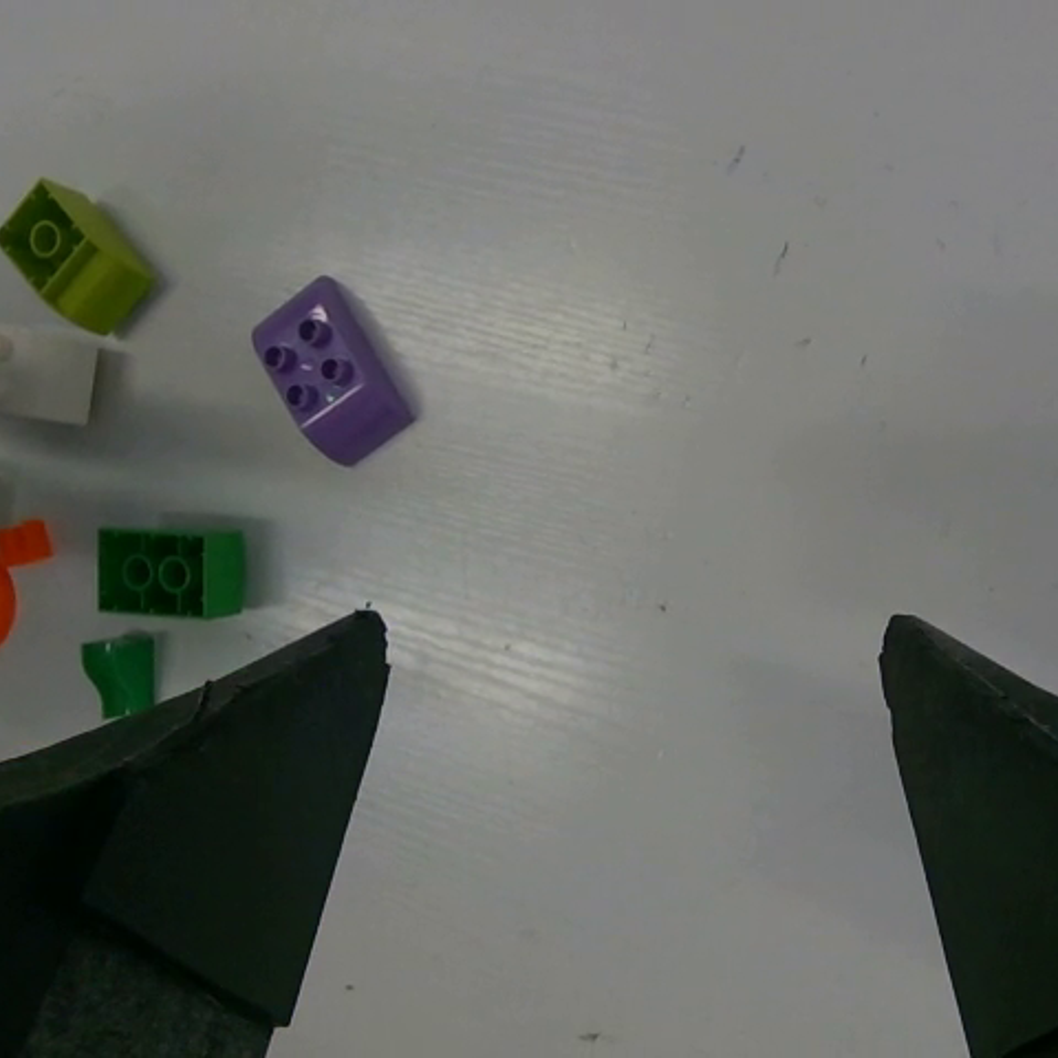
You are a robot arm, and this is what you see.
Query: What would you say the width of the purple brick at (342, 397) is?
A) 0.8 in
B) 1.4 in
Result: B
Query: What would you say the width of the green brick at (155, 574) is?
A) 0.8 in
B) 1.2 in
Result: B
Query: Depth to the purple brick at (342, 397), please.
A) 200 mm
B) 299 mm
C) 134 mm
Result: B
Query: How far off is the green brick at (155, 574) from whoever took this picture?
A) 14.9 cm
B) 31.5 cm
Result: B
